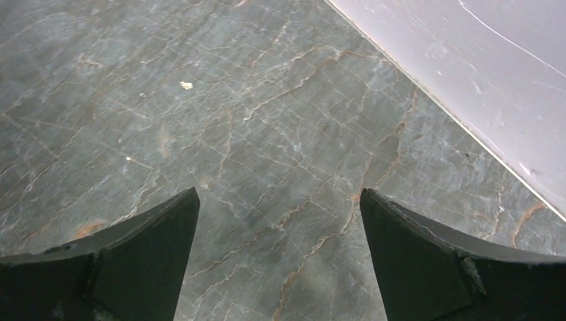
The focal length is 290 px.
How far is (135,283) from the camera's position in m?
0.086

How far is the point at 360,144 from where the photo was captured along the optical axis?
0.695 ft

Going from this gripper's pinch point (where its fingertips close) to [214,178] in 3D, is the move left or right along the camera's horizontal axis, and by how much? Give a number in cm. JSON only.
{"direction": "left", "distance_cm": 4.5}

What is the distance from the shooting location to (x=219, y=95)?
225 millimetres

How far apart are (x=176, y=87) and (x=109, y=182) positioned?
0.086 metres

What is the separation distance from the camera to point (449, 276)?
0.233 feet

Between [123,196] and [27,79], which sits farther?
[27,79]

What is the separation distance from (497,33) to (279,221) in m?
0.200

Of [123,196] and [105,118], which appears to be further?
[105,118]

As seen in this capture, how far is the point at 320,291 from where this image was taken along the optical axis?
0.571 ft

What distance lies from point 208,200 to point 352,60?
16.2 centimetres

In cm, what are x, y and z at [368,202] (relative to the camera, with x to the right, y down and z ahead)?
(4.1, 2.0, 13.8)

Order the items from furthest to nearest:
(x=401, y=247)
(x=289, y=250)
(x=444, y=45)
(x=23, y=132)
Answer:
(x=444, y=45) > (x=23, y=132) > (x=289, y=250) > (x=401, y=247)

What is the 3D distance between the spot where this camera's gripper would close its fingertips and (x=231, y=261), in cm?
6.2

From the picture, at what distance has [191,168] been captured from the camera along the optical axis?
202mm

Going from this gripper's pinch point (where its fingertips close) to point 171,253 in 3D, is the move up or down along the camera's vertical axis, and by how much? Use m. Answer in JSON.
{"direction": "down", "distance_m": 0.019}

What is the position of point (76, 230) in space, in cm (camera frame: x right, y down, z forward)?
(-13.3, 4.4, 18.5)

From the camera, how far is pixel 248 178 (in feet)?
0.657

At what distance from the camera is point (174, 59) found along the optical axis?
237mm

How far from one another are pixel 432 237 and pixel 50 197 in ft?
0.746

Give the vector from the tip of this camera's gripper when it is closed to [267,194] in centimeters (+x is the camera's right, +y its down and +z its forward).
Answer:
(-0.8, 0.5, 4.7)

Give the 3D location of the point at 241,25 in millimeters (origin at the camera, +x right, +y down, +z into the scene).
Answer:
(-35, -120, 253)

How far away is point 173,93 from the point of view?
0.225 meters

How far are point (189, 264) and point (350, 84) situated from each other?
177 mm

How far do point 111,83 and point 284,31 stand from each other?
149 millimetres

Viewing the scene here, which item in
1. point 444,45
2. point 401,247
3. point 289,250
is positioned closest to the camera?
point 401,247

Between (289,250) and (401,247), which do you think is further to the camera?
(289,250)
